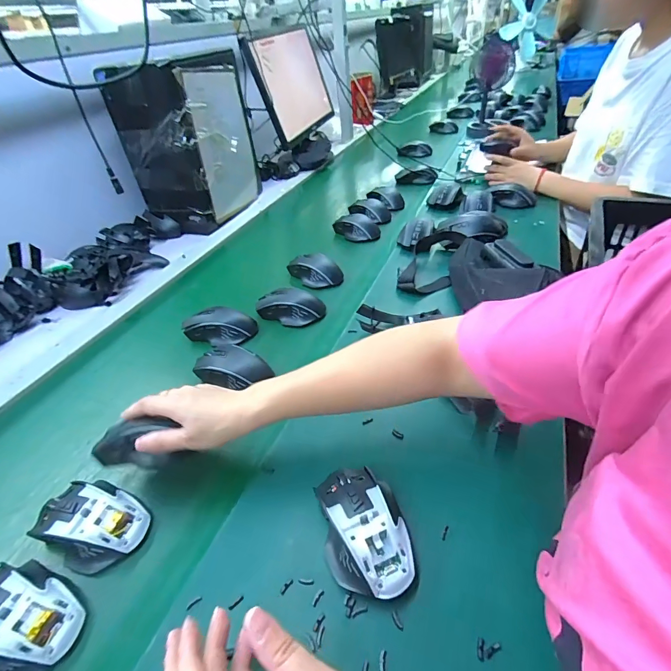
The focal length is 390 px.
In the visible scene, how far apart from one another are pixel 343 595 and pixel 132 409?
0.262 metres

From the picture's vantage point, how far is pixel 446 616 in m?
0.307

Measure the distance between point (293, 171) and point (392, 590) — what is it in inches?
45.28

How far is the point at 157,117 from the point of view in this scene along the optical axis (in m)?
0.786

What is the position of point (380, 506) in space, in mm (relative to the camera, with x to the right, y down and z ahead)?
(40, 150, 340)

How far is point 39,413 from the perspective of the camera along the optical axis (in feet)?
1.730

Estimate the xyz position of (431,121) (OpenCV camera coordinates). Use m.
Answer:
(0.365, -0.817, 1.477)

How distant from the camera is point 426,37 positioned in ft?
7.387

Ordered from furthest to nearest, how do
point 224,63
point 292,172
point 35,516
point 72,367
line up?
point 292,172 > point 224,63 > point 72,367 > point 35,516

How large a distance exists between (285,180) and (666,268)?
3.655 ft

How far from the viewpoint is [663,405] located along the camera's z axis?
0.201 meters

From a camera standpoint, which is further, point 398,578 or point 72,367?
point 72,367

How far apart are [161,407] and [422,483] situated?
0.275 metres

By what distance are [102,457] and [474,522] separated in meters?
0.377

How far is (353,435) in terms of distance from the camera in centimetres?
44.4

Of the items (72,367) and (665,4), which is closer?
(72,367)

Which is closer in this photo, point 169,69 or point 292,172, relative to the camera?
point 169,69

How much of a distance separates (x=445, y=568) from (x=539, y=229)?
0.702 m

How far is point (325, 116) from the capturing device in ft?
4.517

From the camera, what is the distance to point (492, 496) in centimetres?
38.6

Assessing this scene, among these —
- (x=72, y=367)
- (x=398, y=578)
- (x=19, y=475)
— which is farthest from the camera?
(x=72, y=367)

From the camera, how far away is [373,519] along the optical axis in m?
0.330

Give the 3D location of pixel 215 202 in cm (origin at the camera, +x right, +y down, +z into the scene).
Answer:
(-28.5, -31.5, 91.5)
